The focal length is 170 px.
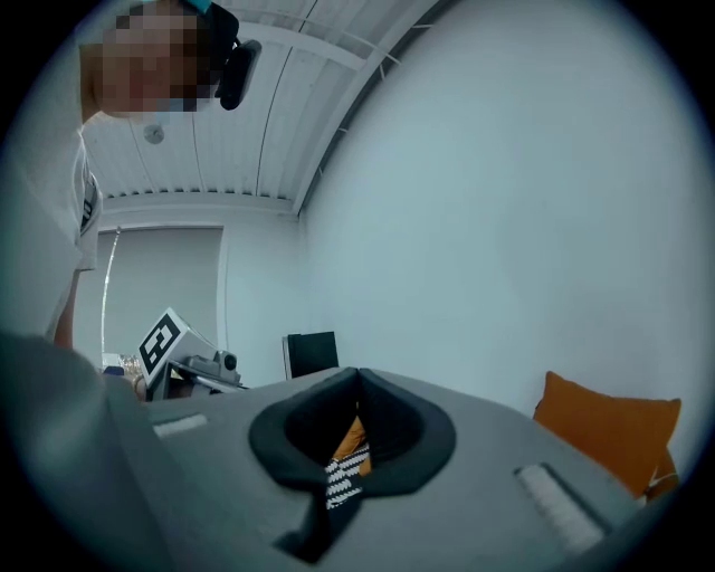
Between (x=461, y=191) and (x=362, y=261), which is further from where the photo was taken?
(x=362, y=261)

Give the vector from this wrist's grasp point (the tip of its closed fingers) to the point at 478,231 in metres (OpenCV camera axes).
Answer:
(0.399, -0.230, 0.363)

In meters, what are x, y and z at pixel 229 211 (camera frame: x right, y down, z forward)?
(-1.683, -0.971, 1.786)

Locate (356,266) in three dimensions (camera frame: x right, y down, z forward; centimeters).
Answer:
(-1.0, -12.7, 108.7)

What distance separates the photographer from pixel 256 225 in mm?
1933

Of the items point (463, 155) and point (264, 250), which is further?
point (264, 250)

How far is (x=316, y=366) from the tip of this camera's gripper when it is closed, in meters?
1.353

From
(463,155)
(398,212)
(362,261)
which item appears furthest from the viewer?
(362,261)

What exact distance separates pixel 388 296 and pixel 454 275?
36.0 cm

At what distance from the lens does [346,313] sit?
3.933ft

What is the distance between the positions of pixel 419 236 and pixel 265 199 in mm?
2228

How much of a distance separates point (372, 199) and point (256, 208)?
1.801 metres

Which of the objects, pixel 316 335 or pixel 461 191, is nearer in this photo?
pixel 461 191

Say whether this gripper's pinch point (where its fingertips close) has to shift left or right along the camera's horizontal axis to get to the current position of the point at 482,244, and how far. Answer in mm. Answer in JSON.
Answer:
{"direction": "right", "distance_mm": 404}

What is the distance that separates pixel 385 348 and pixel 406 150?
1.026m

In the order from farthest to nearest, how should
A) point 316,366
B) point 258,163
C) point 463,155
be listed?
1. point 258,163
2. point 316,366
3. point 463,155

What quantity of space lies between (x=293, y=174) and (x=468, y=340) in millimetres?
2290

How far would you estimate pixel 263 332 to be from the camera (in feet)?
5.519

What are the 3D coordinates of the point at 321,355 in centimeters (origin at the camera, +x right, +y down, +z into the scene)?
(-30.8, 57.7, 131.6)

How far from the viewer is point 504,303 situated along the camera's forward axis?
410 mm

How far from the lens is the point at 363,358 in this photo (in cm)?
102.6

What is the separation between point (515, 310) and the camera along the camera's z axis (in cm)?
38.0

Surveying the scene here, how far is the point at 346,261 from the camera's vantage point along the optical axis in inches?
47.09

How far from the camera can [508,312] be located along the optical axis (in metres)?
0.397

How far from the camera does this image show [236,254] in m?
1.740

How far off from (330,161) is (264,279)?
1500 millimetres

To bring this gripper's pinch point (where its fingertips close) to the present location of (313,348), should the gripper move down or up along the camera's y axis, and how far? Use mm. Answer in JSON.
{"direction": "down", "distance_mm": 451}
